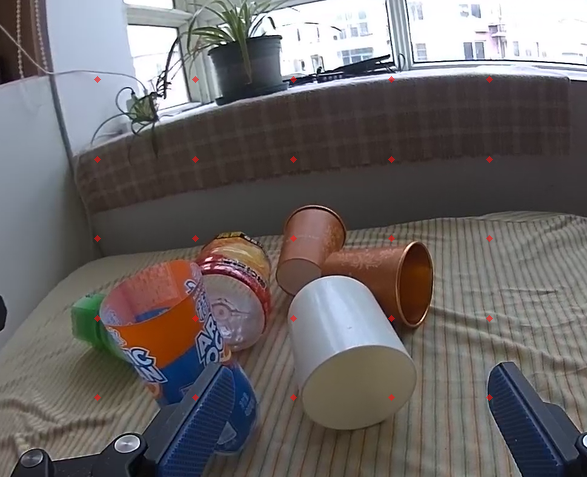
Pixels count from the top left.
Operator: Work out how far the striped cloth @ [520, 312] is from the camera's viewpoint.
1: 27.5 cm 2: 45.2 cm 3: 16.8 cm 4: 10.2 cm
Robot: 1
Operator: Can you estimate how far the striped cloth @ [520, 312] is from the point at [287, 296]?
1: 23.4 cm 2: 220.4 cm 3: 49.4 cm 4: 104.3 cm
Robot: 1
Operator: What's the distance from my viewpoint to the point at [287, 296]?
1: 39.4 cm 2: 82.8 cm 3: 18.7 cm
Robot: 1
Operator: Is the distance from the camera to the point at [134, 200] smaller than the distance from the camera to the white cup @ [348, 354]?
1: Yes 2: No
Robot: 2
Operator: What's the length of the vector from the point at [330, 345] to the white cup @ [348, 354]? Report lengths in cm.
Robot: 1.2 cm
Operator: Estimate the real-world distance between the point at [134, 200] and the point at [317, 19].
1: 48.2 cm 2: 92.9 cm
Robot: 2
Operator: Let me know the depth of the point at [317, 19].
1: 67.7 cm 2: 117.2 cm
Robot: 2
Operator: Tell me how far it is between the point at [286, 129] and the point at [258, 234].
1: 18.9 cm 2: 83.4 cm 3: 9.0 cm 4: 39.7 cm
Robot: 1
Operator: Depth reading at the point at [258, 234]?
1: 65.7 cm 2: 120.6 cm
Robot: 1
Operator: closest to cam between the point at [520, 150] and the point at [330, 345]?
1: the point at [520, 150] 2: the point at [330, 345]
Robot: 2
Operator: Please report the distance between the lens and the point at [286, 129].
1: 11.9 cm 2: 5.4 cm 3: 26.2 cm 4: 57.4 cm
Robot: 4
